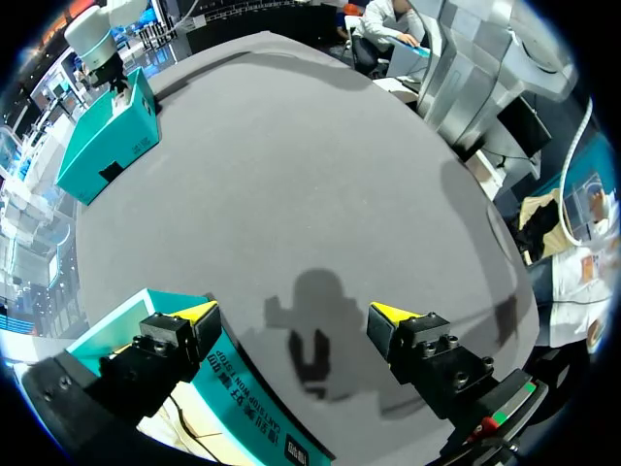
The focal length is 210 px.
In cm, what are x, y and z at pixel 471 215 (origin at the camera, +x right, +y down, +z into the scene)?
(35.5, -3.7, 33.0)

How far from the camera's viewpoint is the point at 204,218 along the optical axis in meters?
0.318

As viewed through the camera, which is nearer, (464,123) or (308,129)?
(308,129)

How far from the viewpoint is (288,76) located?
459mm

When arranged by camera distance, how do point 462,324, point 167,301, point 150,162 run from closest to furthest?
point 167,301 < point 462,324 < point 150,162

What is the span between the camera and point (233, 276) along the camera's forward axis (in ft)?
0.950

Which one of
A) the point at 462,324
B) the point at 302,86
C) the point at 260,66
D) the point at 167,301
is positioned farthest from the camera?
the point at 260,66

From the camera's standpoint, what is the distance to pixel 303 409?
0.732ft

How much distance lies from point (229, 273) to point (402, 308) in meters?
0.269

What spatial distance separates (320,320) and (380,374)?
0.439 feet

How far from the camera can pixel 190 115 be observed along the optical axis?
0.409 m

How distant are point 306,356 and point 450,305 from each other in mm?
258

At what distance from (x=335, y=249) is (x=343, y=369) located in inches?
7.25

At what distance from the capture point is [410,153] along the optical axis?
37.1cm

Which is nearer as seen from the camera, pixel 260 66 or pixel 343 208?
pixel 343 208

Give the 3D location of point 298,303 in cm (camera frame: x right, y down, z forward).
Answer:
(-0.8, 10.0, 27.9)

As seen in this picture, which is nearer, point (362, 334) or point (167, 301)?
point (167, 301)

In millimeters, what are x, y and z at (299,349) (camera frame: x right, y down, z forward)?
(-7, 166, 257)

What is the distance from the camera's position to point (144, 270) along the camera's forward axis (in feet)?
0.932

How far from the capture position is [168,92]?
0.464 metres

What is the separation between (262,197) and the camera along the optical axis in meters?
0.331

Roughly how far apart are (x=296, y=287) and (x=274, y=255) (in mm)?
58

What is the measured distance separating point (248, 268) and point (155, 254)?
18.3cm
